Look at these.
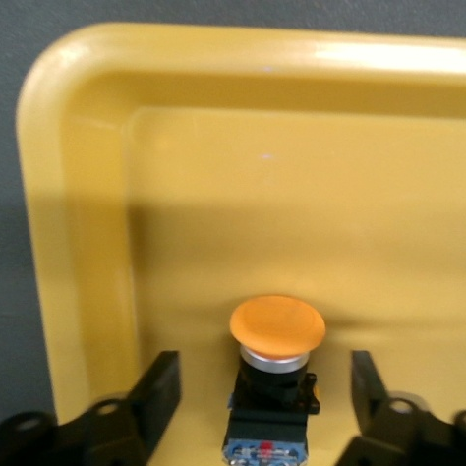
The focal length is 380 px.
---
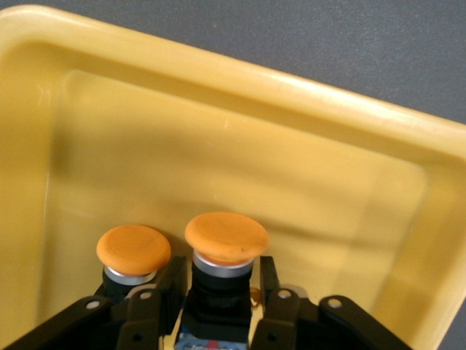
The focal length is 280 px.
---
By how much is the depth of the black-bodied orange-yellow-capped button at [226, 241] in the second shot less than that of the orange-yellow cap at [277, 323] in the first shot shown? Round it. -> 3 cm
